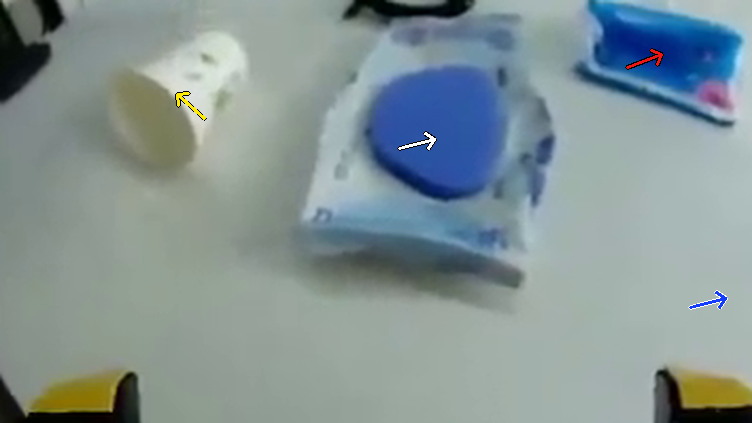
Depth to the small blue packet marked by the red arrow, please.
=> 11.3in
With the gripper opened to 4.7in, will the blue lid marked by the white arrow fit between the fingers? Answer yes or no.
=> Yes
